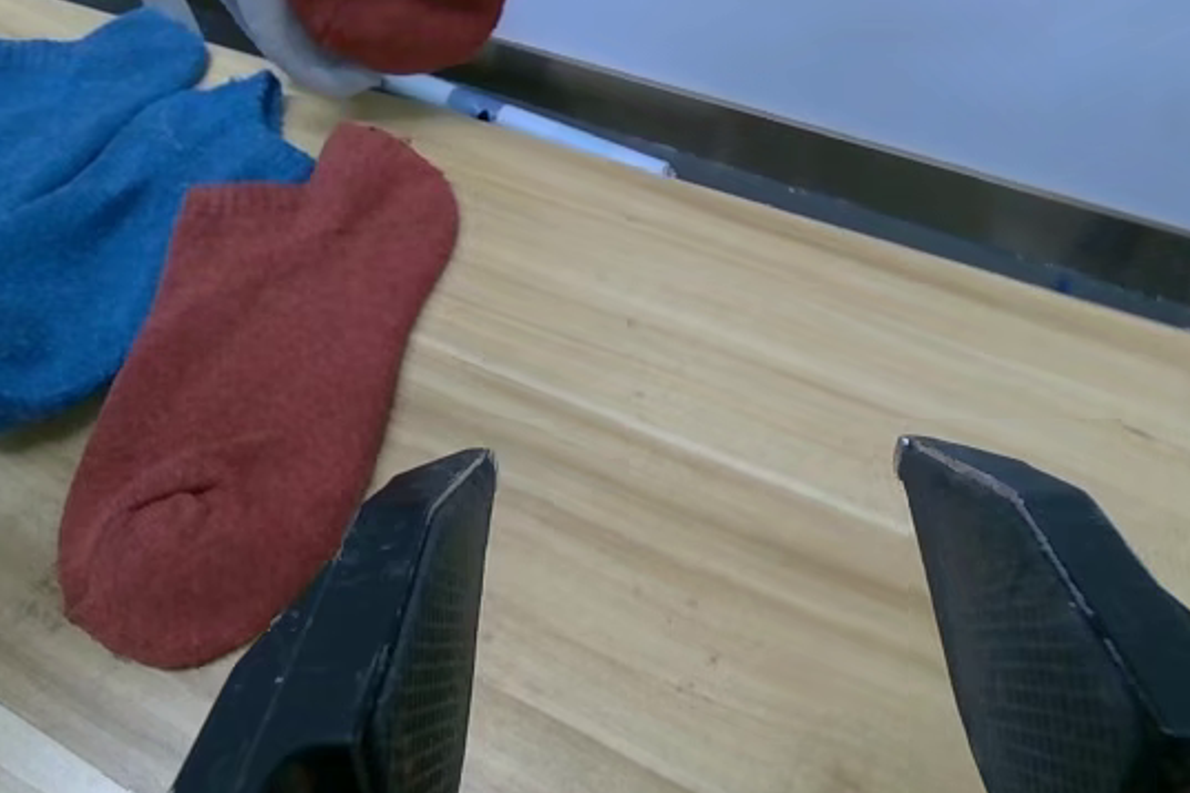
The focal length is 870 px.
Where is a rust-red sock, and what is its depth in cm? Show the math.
Pixel: (238, 433)
Endpoints: (134, 346), (379, 444)
Apparent size = √((379 - 134)² + (444 - 346)²) = 264 px
Real size ≈ 7.8 cm
Depth = focal length · real size / apparent size = 870 · 7.8 / 264 = 25.7 cm
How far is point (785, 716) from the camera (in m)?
0.20
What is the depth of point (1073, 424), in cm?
24.6
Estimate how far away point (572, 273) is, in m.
0.28
